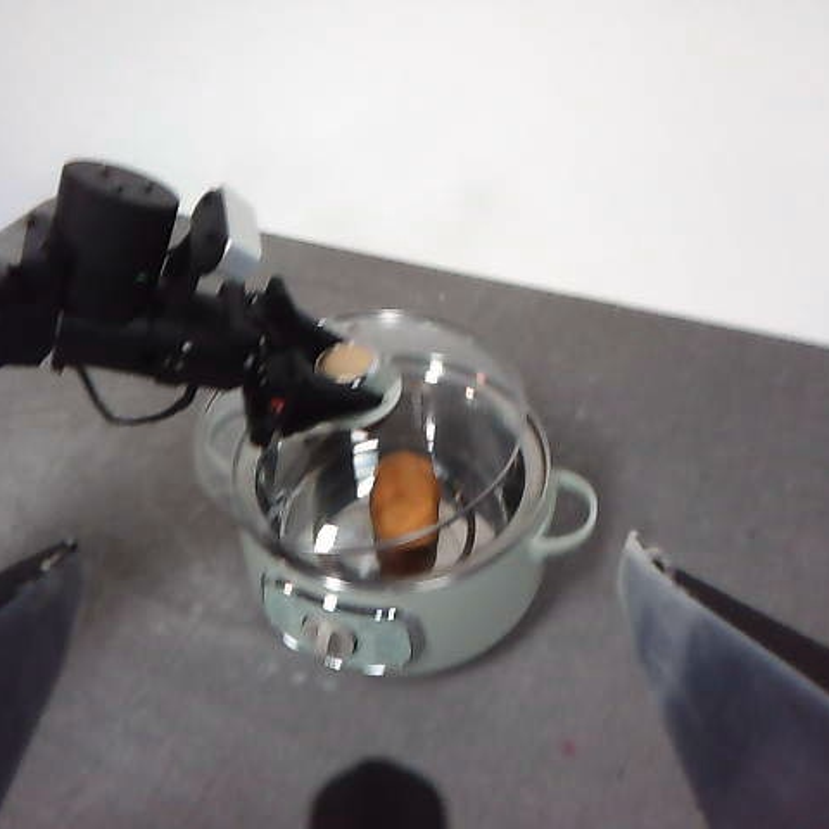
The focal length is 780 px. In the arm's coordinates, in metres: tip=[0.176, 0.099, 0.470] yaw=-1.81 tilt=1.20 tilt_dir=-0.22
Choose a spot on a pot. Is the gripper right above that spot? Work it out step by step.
Pot: pixel (372, 613)
Going straight down, the gripper lands: below the image
Gap right in the image ≈ -0.008 m
Gap up in the image ≈ 0.205 m
Image right, in the arm's axes = (cos(yaw), sin(yaw)) = (cos(-1.81), sin(-1.81)) = (-0.237, -0.972)
Image up, in the arm's axes = (-sin(yaw), cos(yaw)) = (0.972, -0.237)
Move = gap right × image right + gap up × image up = -0.008 × (-0.237, -0.972) + 0.205 × (0.972, -0.237) = (0.201, -0.041) m
Target = tip + move = (0.176, 0.099) + (0.201, -0.041) = (0.377, 0.058) m
Distance to move = √(0.201² + (-0.041)²) = 0.205 m
Lined up (within 0.02 m)? 0.205 ≥ 0.02, so no
